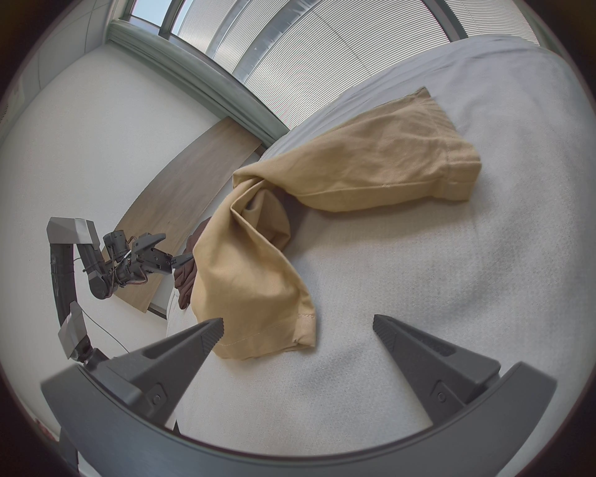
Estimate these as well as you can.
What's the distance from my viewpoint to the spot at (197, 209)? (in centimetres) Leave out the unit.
89.4
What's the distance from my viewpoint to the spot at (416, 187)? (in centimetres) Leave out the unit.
8.1
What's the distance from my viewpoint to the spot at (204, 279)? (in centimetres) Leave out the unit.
9.8
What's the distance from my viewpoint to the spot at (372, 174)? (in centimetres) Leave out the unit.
10.2
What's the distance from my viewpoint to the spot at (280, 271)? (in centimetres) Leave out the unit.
11.4
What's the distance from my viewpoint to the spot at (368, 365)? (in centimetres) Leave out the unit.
6.4
